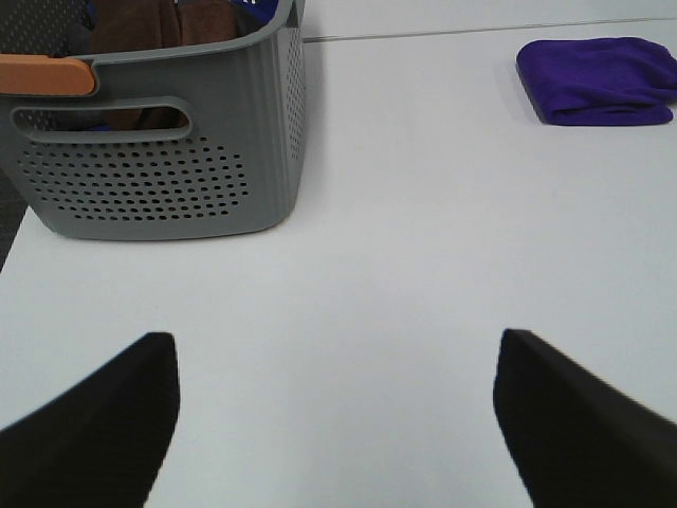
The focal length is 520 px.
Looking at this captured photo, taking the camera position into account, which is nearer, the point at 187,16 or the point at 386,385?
the point at 386,385

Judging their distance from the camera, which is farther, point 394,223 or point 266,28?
point 394,223

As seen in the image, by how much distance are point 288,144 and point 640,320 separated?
0.32 meters

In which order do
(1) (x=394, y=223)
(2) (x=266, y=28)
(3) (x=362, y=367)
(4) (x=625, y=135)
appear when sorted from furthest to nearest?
(4) (x=625, y=135), (1) (x=394, y=223), (3) (x=362, y=367), (2) (x=266, y=28)

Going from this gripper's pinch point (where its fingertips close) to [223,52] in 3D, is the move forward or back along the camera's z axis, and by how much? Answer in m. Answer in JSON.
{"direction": "forward", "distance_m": 0.212}

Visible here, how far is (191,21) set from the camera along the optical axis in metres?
0.52

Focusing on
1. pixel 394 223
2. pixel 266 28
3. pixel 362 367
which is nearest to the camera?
pixel 266 28

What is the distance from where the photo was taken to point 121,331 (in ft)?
1.40

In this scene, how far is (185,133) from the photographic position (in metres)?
0.38

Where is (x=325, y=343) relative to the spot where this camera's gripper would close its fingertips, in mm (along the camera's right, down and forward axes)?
(-9, 57, 292)

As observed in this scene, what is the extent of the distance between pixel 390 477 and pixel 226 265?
223 mm

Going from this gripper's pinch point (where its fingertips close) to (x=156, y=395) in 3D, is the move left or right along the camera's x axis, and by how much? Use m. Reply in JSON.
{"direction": "left", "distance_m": 0.036}

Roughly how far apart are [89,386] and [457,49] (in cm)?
68.2

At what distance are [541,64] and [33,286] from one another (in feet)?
1.90

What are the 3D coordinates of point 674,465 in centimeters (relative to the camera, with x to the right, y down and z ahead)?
(4.4, 3.1, 6.9)

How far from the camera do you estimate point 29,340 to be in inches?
16.68

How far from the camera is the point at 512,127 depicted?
578mm

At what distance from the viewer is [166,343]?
0.11m

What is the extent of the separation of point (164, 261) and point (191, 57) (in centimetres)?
20.6

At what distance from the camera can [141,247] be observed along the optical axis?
1.585ft

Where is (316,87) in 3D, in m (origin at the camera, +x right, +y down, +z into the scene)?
(-0.024, -0.176, 0.641)

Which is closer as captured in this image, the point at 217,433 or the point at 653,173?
the point at 217,433

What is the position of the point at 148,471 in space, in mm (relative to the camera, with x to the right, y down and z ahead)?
(-37, 48, 104)

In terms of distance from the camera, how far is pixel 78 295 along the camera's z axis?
45.0 centimetres

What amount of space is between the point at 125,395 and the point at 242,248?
1.277 ft

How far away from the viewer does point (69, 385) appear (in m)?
0.40

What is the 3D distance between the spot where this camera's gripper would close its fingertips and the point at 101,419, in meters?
0.05
